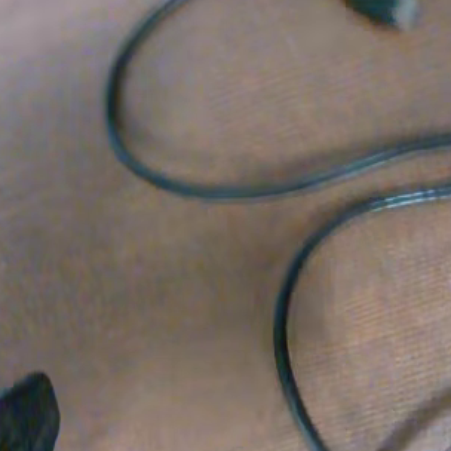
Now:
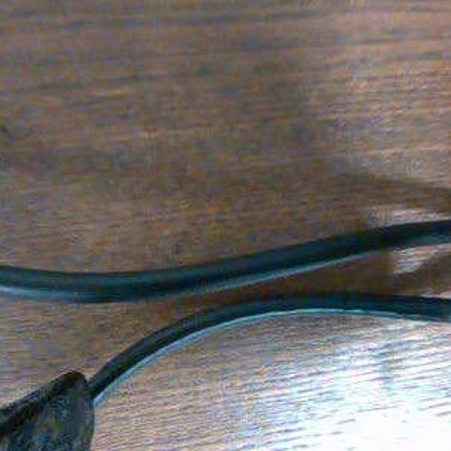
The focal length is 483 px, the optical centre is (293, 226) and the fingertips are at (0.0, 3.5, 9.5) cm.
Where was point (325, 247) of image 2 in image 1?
[380, 155]
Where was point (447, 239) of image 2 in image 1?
out of view
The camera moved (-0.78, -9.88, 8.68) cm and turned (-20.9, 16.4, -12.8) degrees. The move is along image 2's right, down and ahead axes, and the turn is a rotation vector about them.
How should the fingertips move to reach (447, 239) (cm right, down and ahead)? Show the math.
In image 1: out of view, so can't triangulate
Depth by eye ≈ 12.3 cm
Right of the camera = (x - centre x) * depth / focal length = (447 - 293) * 12.3 / 483 = 3.9 cm
Down from the camera = (y - centre y) * depth / focal length = (239 - 226) * 12.3 / 483 = 0.3 cm
From the fingertips = (right, down, depth) - fingertips = (3.9, 0.3, 12.3) - (0.0, 3.5, 9.5) = (3.9, -3.2, 2.8) cm
Between the fingers? no
